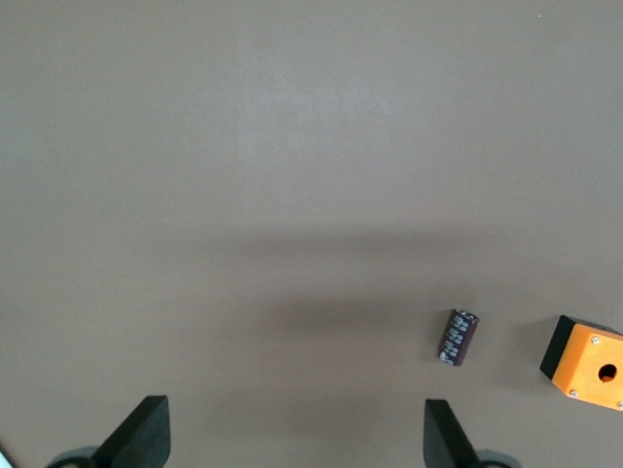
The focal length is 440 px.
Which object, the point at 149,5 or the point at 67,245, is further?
the point at 67,245

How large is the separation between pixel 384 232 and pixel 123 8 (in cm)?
37.1

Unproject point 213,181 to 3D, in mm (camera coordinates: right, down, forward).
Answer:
(-110, -59, 504)

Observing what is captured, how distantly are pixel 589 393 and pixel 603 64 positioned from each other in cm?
36.1

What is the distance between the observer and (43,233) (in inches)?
20.53

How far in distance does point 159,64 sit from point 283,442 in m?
0.47

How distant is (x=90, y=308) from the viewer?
53.4 centimetres

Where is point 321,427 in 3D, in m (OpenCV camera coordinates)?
(0.013, 0.246, 0.547)

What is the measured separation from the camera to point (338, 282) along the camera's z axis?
0.52m

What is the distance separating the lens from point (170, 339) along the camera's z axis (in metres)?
0.54

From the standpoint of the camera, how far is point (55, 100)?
49.8 cm

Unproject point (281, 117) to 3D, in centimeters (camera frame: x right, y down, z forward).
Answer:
(-3.2, -12.8, 49.1)

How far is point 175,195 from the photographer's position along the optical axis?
50.9 cm

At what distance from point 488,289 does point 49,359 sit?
21.37 inches

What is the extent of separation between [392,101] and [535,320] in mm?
311

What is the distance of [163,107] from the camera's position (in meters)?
0.49

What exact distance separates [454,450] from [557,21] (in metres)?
0.51

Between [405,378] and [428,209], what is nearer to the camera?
[428,209]

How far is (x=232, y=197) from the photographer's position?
1.661ft

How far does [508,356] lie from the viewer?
523 millimetres

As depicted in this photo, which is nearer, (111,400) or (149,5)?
(149,5)
